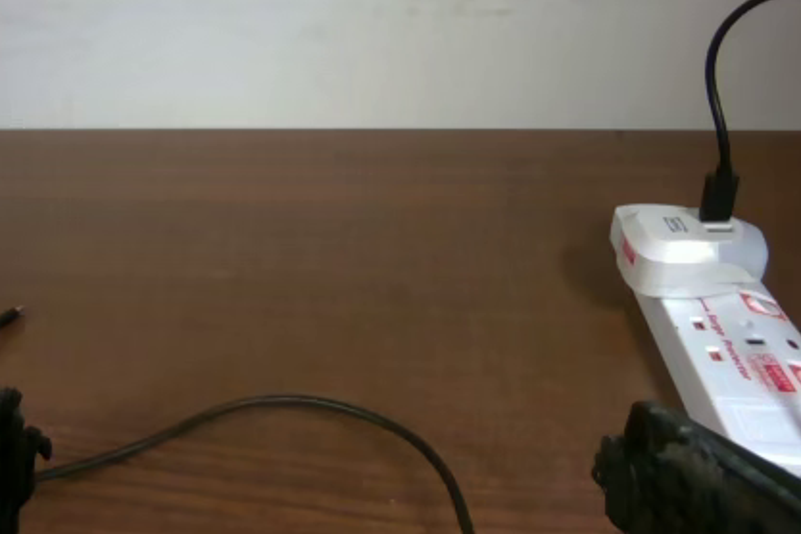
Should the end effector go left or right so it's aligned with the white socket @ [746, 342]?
right
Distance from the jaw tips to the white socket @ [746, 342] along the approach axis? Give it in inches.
7.1
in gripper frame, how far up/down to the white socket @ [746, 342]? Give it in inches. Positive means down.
4.8
